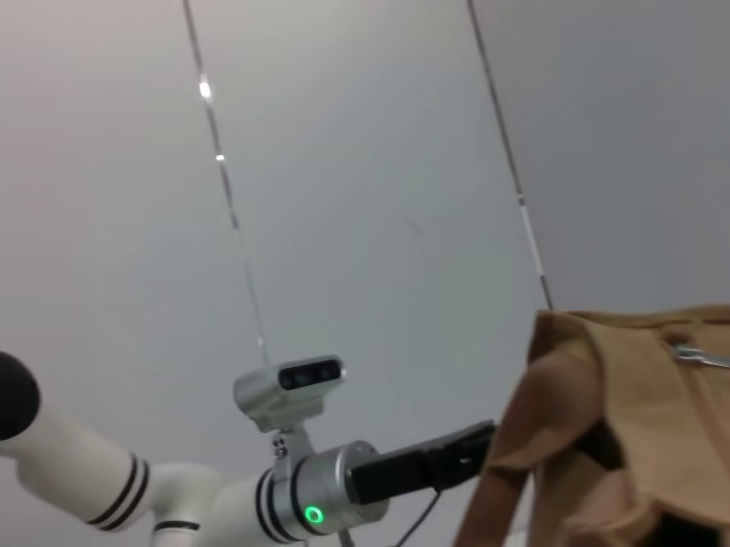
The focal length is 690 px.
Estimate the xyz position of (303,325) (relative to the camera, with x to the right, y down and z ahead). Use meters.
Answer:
(-0.091, 0.066, 0.909)

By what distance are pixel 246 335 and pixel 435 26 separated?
1.727 feet

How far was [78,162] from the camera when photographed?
0.859 metres

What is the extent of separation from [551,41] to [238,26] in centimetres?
41.4

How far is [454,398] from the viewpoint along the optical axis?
3.125ft

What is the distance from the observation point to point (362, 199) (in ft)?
3.129

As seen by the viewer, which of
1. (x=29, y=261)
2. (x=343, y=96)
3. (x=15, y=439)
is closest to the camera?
(x=15, y=439)

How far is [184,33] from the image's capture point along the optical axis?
3.008 ft

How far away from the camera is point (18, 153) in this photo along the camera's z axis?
840 mm

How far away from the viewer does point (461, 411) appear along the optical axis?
3.124 ft

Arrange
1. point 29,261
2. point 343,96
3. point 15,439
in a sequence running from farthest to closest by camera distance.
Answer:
point 343,96
point 29,261
point 15,439

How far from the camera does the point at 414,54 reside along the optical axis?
3.294 ft

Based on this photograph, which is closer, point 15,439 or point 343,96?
point 15,439

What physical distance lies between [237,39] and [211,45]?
0.119 feet

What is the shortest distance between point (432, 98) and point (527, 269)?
284 millimetres

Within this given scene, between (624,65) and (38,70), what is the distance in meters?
0.699

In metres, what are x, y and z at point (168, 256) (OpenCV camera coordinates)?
(-0.258, -0.023, 0.874)

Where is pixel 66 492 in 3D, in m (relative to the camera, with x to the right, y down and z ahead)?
(-0.236, 0.168, 0.539)

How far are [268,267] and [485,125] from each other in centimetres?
38.5

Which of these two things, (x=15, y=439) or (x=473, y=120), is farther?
(x=473, y=120)

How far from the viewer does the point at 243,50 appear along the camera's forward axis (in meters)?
0.936

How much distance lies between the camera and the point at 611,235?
2.788 feet
